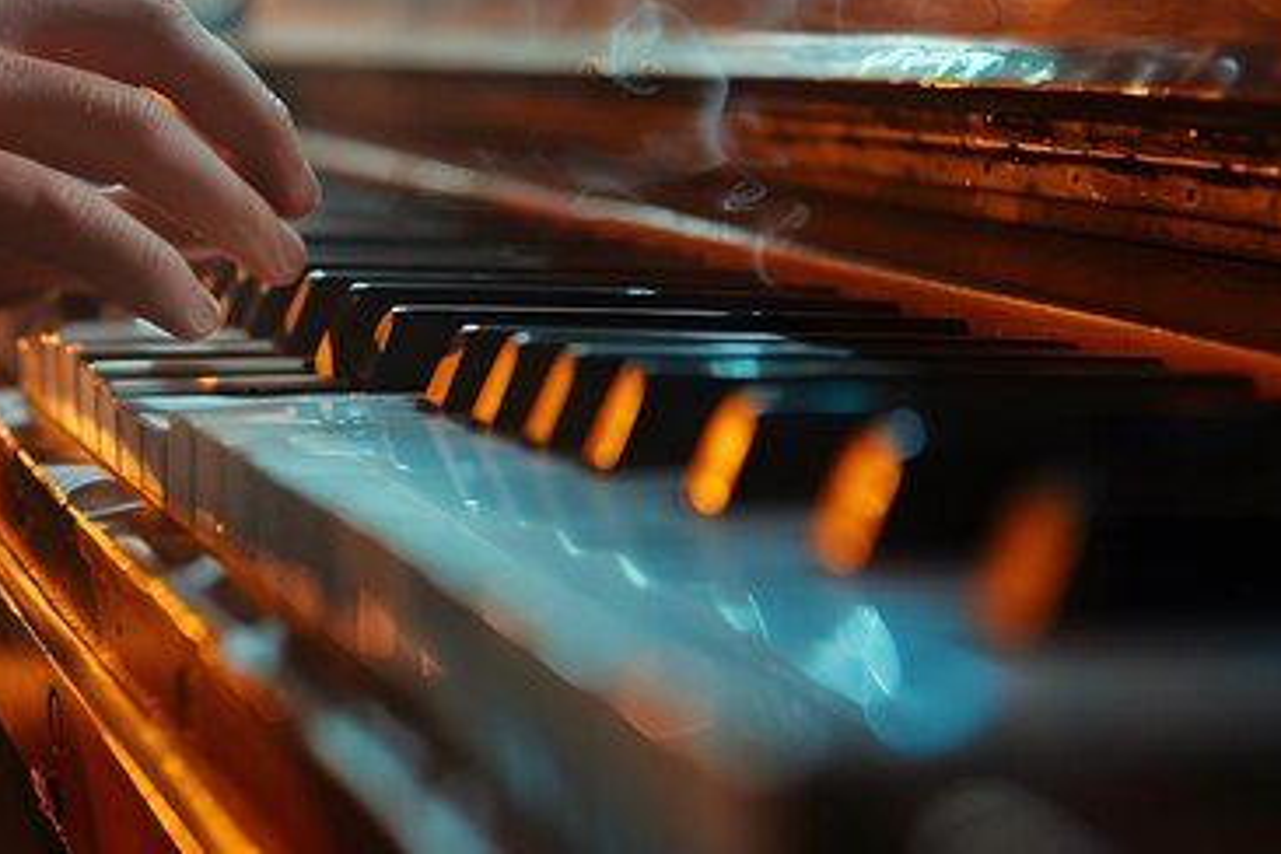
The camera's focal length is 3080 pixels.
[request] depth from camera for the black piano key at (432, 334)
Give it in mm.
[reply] 406 mm
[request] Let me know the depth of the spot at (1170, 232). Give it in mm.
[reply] 386 mm
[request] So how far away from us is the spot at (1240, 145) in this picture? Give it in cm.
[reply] 37.1 cm
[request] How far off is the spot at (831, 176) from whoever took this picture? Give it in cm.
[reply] 46.1 cm
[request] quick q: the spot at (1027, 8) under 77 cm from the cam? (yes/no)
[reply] yes
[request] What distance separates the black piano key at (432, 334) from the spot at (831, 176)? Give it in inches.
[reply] 3.4 in
